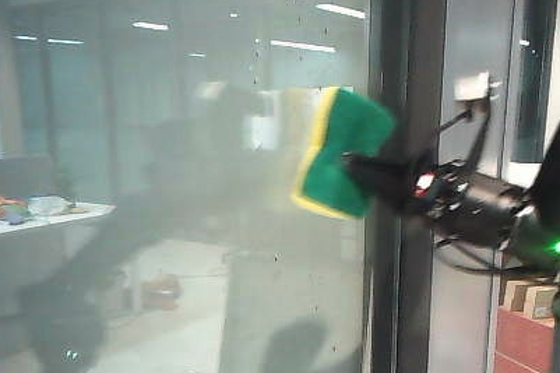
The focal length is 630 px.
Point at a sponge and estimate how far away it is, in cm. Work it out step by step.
Location: (352, 123)
Edges: (324, 214), (362, 97)
Apparent size = √((362 − 324)² + (214 − 97)²) = 123 px
Actual size ≈ 10.8 cm
Distance from the camera = focal length × actual size / apparent size = 630 × 10.8 / 123 = 55.3 cm
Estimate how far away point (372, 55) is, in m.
0.719
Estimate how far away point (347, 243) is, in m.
0.769
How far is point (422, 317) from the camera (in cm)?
76.6
